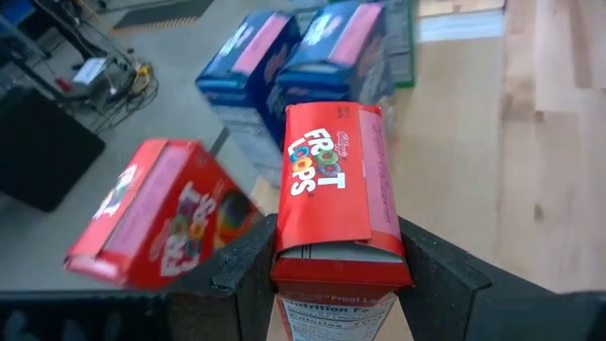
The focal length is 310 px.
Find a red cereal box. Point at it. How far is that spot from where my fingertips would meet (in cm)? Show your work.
Where the fingertips would meet: at (334, 227), depth ≈ 11.0 cm
Red cereal box: at (175, 209), depth ≈ 14.5 cm
Forward = object depth − fingertip depth = 14.5 − 11.0 = 3.5 cm
Right of the fingertips ≈ -7.2 cm
Down from the fingertips ≈ -0.2 cm
Straight-line distance = √(forward² + right² + down²) = √(3.5² + (-7.2)² + (-0.2)²) = 8.0 cm
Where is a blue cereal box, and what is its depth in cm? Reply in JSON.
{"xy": [237, 80], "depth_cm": 17.5}
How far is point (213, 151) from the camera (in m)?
1.86
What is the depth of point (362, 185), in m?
0.09
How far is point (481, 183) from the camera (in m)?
0.22
